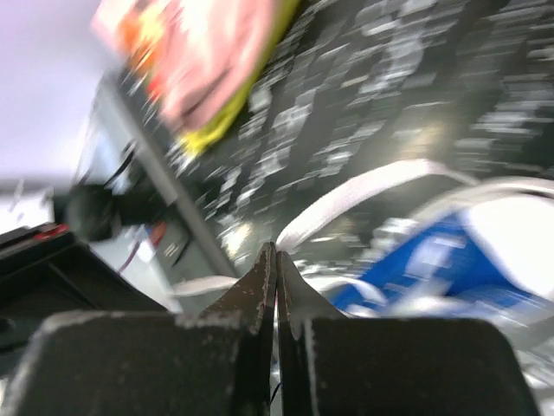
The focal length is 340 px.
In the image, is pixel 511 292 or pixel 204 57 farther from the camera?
pixel 204 57

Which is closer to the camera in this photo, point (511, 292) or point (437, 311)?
point (511, 292)

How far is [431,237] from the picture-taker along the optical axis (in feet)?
0.81

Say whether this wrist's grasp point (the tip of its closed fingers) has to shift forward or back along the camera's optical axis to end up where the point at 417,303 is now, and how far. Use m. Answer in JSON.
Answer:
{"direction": "forward", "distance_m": 0.084}

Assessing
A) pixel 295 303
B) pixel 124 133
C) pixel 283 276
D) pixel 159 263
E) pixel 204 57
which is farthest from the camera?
pixel 124 133

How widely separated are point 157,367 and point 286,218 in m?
0.35

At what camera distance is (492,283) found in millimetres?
213

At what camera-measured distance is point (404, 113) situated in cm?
28.3

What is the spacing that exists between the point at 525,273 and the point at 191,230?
1.323 ft

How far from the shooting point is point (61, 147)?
73.0 centimetres

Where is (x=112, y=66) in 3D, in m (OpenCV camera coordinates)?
(-0.325, -0.282, 0.652)

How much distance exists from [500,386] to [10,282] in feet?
0.74

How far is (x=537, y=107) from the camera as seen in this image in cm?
22.5

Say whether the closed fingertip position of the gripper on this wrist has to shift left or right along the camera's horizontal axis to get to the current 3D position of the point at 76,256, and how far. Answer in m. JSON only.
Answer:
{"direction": "left", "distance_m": 0.129}

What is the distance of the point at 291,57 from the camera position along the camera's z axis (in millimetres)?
356

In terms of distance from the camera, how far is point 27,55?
558 mm

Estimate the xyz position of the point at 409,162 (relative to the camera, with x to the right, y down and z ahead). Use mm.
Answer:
(109, -41, 284)

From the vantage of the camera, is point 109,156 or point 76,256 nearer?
point 76,256

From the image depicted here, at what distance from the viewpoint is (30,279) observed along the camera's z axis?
0.628 feet

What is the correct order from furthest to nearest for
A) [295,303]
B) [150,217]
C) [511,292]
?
1. [150,217]
2. [511,292]
3. [295,303]

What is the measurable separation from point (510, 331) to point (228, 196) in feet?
1.07

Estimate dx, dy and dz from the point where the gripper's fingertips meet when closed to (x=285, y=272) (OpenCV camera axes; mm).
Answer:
(3, 0, -39)

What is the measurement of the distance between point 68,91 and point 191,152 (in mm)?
352

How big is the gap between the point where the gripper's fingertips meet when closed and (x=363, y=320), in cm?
11.6

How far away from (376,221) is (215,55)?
24.0 cm

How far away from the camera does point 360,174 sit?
1.031ft

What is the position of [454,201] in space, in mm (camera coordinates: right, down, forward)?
(128, -7, 247)
